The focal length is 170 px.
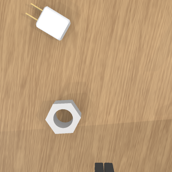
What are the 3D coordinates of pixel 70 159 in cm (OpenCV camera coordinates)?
(-2.1, 10.4, 24.3)

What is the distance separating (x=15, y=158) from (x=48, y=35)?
17.4 cm

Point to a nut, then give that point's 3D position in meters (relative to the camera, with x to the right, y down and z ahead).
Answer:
(60,125), at (-0.033, 0.051, 0.223)

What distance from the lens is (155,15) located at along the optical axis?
0.714 ft

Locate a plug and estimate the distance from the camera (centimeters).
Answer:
[52, 22], 20.3 centimeters

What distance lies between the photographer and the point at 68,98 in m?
0.232

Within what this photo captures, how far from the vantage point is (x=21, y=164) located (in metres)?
0.244

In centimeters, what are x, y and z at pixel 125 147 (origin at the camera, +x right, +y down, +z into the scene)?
(5.5, 8.7, 24.1)

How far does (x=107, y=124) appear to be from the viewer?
237 millimetres

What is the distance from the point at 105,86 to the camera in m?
0.230

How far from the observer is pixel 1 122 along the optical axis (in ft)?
0.774

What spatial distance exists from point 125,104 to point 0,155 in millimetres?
188

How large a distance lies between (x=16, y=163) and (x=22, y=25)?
18.8 cm

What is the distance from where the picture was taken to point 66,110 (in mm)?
234

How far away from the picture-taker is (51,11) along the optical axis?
7.92 inches

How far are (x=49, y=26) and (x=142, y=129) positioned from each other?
0.181 m
